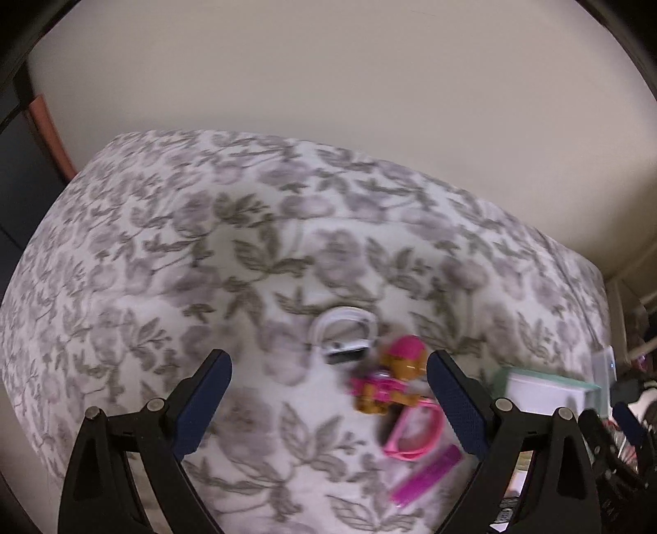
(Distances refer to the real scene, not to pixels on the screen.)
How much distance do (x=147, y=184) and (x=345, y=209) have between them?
33.3 cm

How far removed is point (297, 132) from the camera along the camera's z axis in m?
0.363

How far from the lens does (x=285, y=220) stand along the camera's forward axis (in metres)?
0.287

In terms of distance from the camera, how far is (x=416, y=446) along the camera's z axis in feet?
0.605

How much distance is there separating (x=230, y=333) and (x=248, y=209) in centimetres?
15.5

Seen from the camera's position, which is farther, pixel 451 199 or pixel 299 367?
pixel 451 199

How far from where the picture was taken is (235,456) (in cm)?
17.4

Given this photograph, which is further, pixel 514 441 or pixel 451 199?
pixel 451 199

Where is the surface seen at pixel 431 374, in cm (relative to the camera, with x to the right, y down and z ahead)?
(4.8, 4.3, 10.5)

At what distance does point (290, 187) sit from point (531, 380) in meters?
0.381

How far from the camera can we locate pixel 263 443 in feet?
0.597

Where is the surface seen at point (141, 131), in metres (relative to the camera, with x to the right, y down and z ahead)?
(-0.467, -0.379, 0.417)

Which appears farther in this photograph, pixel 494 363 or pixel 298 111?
pixel 298 111

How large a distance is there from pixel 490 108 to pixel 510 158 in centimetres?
8.5

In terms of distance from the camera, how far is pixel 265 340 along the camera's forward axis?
224 millimetres

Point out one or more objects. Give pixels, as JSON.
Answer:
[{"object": "smartwatch", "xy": [345, 335]}]

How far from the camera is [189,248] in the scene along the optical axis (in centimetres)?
26.6

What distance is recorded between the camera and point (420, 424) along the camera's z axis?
194 millimetres
